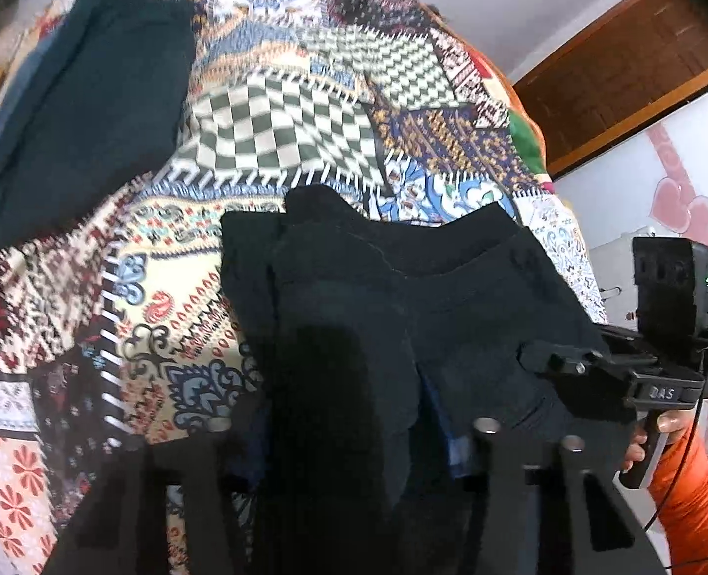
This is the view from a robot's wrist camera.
The point at 235,255 is it farther from camera than the patterned bed cover at pixel 273,119?
Answer:
No
Which is farther away in this picture, the point at 535,138 or the point at 278,294? Tell me briefly.
Answer:
The point at 535,138, I'd say.
Give me the direct distance from the point at 124,358 to the patterned bed cover at pixel 273,119. Report lengths in cm. Tell me briefly.
Answer:
Estimated: 17.2 cm.
Can you tell how far the point at 124,358 is from the camera? Report lengths in cm. Tell me briefly.
Answer:
Somewhere near 10.5 cm.
For the point at 385,216 and the point at 249,412, which is farther from the camera? Answer in a sentence.
Answer:
The point at 385,216 is deeper.
How far back from the lens is the point at 125,432? Report lengths in cm. Tell me briefly.
Answer:
Approximately 9.2 cm.
How far is the point at 278,294 to the point at 535,138? Report lengths in cm. Answer in a sentence.
Answer:
They're about 50.7 cm apart.
